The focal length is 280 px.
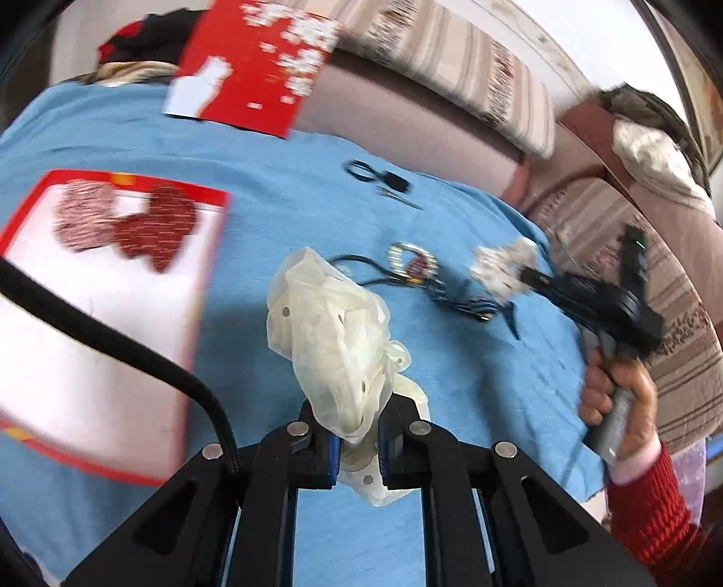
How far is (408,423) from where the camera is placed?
8.4cm

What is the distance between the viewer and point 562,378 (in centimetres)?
36.5

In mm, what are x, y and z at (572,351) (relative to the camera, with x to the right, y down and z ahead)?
(425, 100, 429)

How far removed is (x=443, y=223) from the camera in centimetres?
43.7

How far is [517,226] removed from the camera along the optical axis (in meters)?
0.61

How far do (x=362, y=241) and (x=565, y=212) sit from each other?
0.61m

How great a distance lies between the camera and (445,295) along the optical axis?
342 millimetres

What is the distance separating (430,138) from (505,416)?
21.05 inches

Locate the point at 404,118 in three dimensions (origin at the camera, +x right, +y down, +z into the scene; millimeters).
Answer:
(90, -373, 469)

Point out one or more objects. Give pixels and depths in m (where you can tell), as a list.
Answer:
- red flowered box lid (258,63)
- cream dotted scrunchie (335,329): 0.083 m
- red-rimmed white tray (93,380)
- striped navy bow (475,307): 0.355 m

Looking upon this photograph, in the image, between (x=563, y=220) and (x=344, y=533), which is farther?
(x=563, y=220)

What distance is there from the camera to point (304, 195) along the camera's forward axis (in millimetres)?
324

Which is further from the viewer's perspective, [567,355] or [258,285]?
[567,355]

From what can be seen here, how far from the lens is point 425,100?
1.456 feet

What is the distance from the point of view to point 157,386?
0.15m

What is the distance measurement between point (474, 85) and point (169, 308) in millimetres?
609

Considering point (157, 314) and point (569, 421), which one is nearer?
point (157, 314)

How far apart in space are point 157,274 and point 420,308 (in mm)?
273
